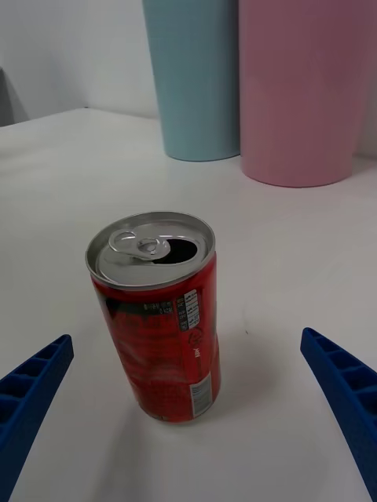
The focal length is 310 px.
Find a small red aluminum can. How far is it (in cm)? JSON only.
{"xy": [161, 323], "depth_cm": 11.4}
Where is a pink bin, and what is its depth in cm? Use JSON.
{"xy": [307, 85], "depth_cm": 31.6}
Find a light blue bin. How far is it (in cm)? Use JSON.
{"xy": [195, 74], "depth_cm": 41.1}
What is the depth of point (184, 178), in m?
0.437
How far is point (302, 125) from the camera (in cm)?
34.0
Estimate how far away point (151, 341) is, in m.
0.120
